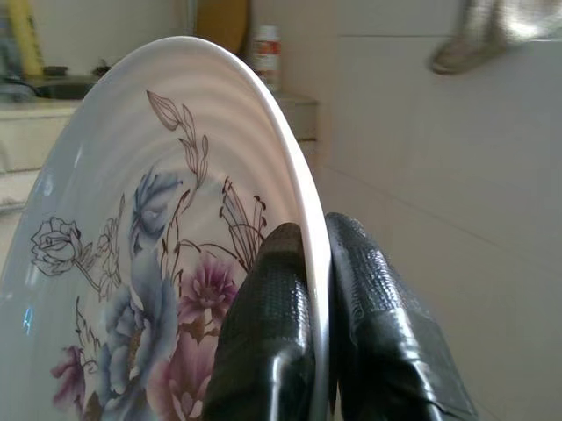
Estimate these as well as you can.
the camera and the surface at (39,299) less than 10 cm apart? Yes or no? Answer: no
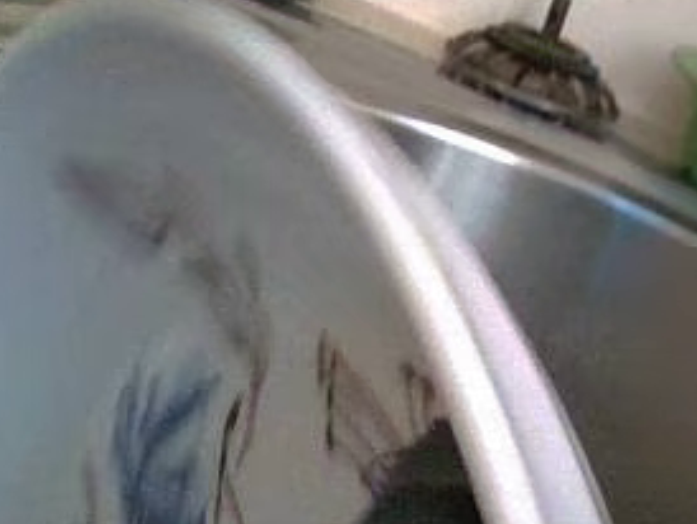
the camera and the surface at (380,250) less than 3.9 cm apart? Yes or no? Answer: no
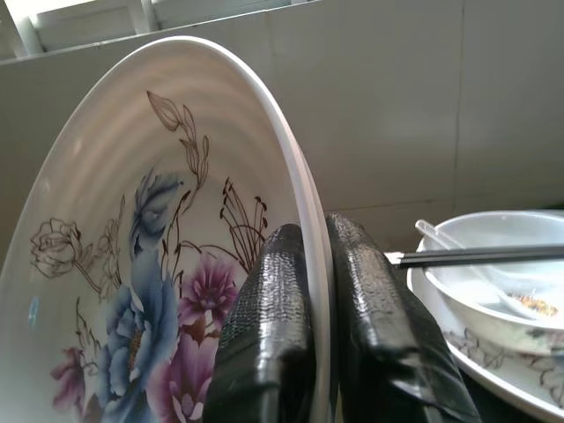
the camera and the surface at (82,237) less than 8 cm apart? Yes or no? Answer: no
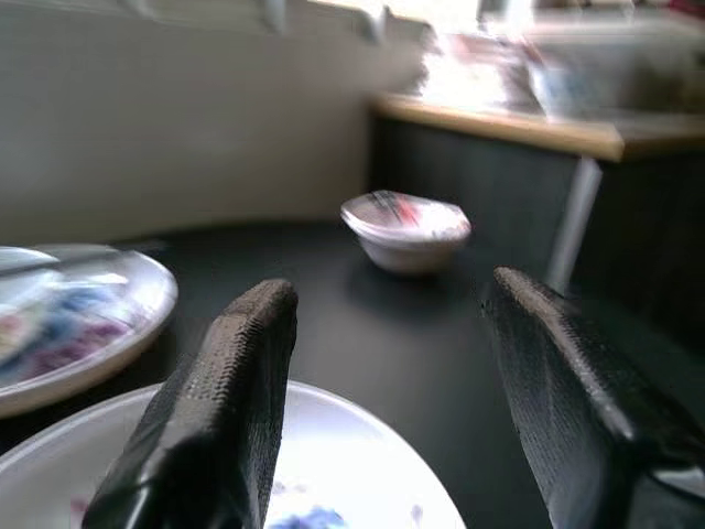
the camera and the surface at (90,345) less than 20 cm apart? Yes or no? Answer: no
